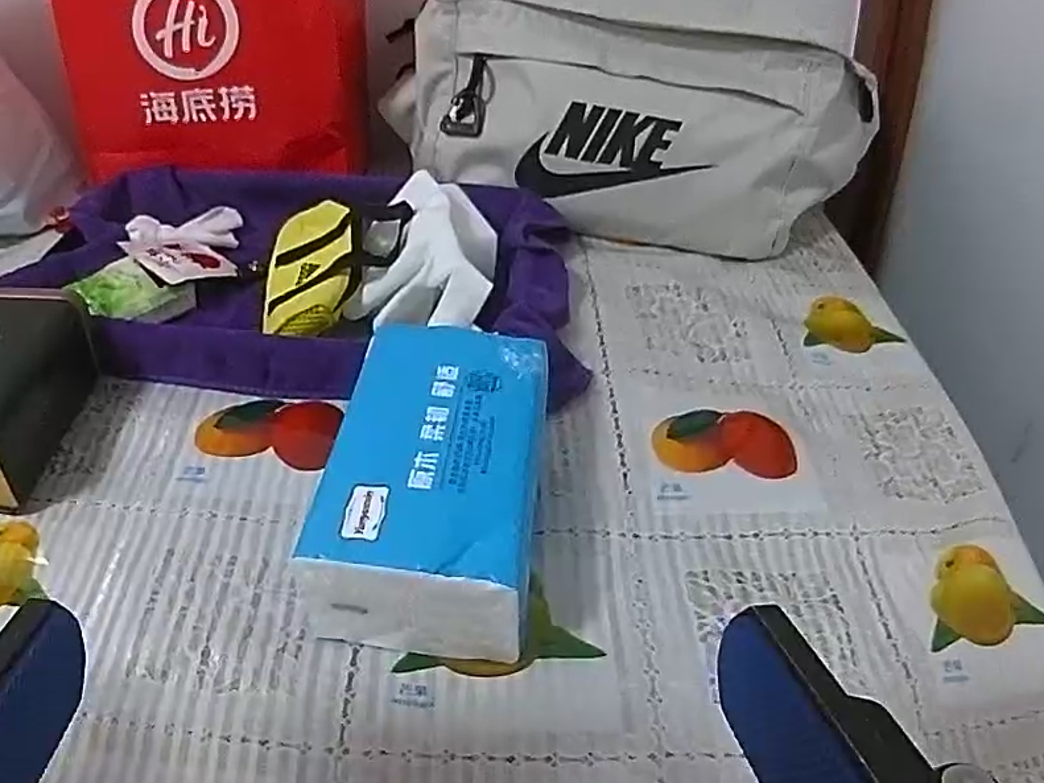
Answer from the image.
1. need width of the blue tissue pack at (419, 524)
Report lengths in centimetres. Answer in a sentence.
The blue tissue pack at (419, 524) has a width of 8.8 centimetres.
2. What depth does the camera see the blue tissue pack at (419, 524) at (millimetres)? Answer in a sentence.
In this image, the depth of the blue tissue pack at (419, 524) is roughly 311 millimetres.
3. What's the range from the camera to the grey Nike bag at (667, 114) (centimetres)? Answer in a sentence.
Looking through the camera, the grey Nike bag at (667, 114) is about 53.7 centimetres away.
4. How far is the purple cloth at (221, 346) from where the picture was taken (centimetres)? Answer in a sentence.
Relative to the camera, the purple cloth at (221, 346) sits at a depth of 45.3 centimetres.
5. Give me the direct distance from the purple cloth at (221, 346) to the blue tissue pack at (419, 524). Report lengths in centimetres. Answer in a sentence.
The real-world distance between the purple cloth at (221, 346) and the blue tissue pack at (419, 524) is approximately 19.4 centimetres.
